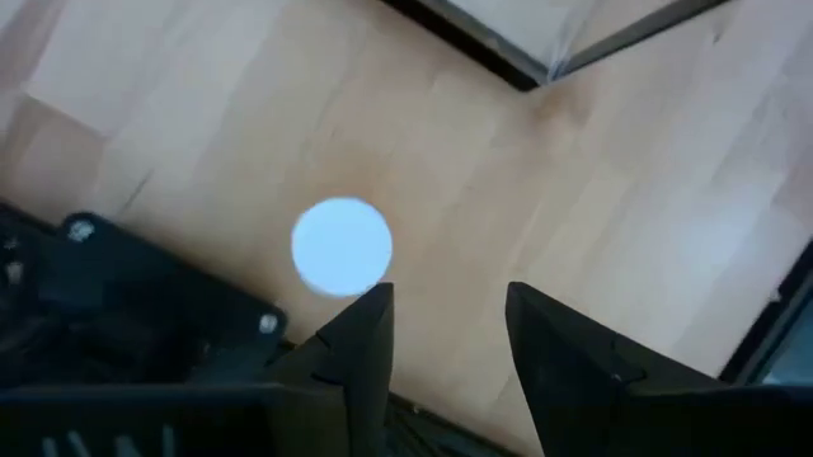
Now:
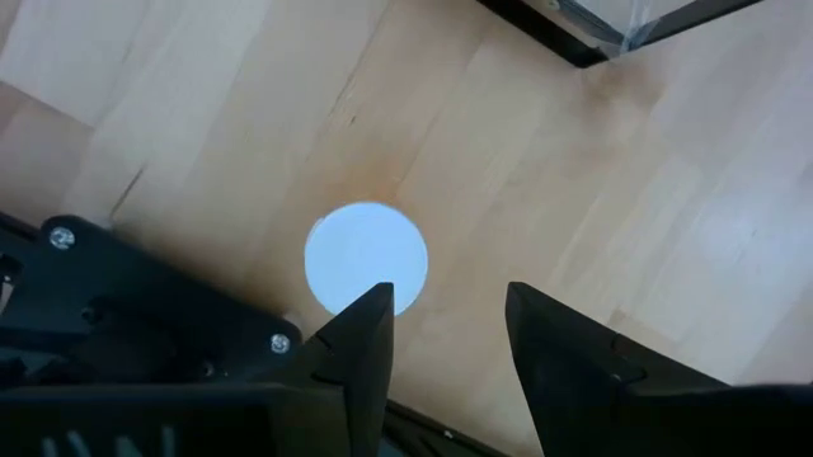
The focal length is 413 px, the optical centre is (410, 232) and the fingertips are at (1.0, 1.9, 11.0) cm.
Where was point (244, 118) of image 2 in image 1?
[240, 131]
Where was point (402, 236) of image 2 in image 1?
[372, 229]
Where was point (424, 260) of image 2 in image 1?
[390, 249]
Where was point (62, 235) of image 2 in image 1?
[79, 229]
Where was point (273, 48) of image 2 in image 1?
[266, 73]
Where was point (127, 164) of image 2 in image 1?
[137, 168]
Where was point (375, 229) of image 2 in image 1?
[350, 218]
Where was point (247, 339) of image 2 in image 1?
[238, 321]
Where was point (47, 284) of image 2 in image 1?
[64, 272]
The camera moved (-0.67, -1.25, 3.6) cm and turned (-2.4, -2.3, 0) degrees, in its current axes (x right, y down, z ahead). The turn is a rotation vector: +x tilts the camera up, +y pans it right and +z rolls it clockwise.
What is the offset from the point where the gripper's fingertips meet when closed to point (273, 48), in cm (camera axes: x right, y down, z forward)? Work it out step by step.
Same point in image 1: (266, 73)
Lens distortion: small
Corrected for the turn = (266, 73) rotated by (2.4, 2.3, 0) degrees = (282, 55)
Disparity in x = 282 - 273 = 9 px, too small to triangulate
Estimated depth ≈ 19.3 cm
Right of the camera = (x - centre x) * depth / focal length = (273 - 410) * 19.3 / 413 = -6.4 cm
Down from the camera = (y - centre y) * depth / focal length = (48 - 232) * 19.3 / 413 = -8.6 cm
Offset = (right, down, depth) - fingertips = (-6.4, -8.6, 19.3) - (1.0, 1.9, 11.0) = (-7.4, -10.5, 8.3) cm
Would the fingertips close on that exact spot? no
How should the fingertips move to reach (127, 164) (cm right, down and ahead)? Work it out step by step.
Same point in image 1: (137, 168)
Lens distortion: small
Corrected for the turn = (137, 168) rotated by (2.4, 2.3, 0) degrees = (158, 152)
Disparity in x = 158 - 127 = 31 px
Pixels from centre = 158 - 410 = -252 px
Depth = (focal length * move right - pixels from centre * move ahead) / disparity = (413 * (-0.67) - (-252) * 3.6) / 31 = (-276.71 - (-907.2)) / 31 = 630.49 / 31 = 20.3 cm
Right of the camera ≈ -14.1 cm
Down from the camera ≈ -3.4 cm
Offset = (right, down, depth) - fingertips = (-14.1, -3.4, 20.3) - (1.0, 1.9, 11.0) = (-15.1, -5.3, 9.3) cm
Would the fingertips close on that exact spot? no
